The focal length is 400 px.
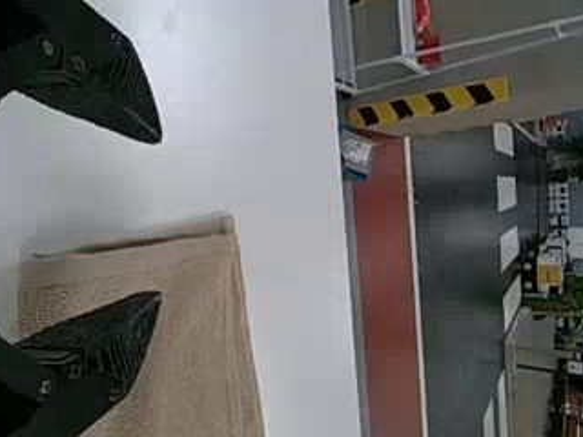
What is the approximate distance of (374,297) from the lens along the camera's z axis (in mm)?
2453

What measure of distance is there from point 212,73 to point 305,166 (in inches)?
5.77

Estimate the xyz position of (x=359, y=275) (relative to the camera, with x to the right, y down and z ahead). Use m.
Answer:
(0.403, 0.337, 2.309)

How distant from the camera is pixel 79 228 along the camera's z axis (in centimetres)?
26.6

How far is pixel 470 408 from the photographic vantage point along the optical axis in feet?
13.53

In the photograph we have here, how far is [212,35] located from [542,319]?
9684 millimetres

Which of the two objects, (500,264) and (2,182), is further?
(500,264)

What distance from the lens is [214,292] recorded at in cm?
31.9

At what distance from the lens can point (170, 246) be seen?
300 millimetres

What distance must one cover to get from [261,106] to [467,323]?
4.42m

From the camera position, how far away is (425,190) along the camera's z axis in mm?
3263

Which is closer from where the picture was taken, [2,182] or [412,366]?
[2,182]

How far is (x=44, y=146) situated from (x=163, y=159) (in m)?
0.08

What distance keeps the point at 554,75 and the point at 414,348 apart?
2.11m

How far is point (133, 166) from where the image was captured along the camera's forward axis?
0.30 m

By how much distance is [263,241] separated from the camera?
15.64 inches

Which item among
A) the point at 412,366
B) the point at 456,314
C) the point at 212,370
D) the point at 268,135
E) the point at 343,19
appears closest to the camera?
the point at 212,370

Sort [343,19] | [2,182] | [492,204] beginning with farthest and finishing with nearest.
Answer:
[492,204]
[343,19]
[2,182]

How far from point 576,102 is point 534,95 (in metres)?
0.40

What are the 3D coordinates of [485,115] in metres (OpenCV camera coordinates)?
(1.057, -0.561, 2.098)

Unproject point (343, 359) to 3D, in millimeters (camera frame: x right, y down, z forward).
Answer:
(65, 176, 491)

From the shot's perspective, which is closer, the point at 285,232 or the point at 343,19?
the point at 285,232

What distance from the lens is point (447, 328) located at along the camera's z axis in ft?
11.79
